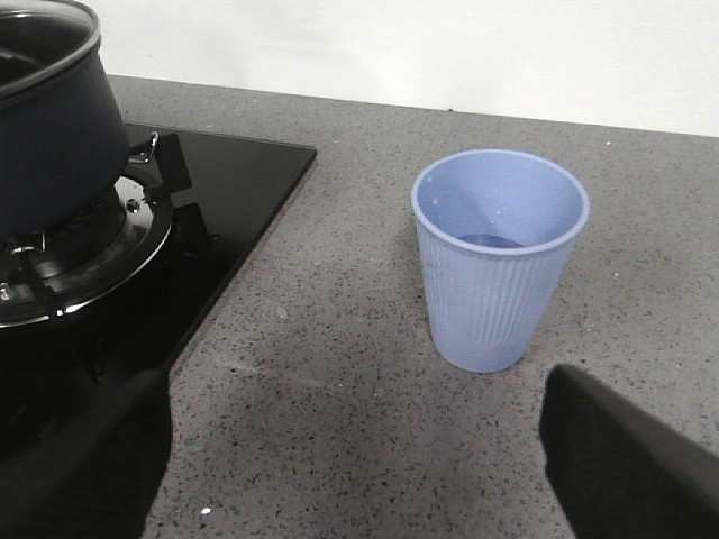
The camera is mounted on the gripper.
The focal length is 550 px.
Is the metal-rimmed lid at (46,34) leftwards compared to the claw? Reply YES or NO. YES
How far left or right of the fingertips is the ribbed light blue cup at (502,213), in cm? right by 8.0 centimetres
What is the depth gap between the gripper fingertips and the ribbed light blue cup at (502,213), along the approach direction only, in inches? 7.7 inches
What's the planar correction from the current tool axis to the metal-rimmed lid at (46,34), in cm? left by 20.4 centimetres, then up by 8.1 centimetres
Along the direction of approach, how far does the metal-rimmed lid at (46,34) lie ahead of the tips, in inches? 11.7 inches
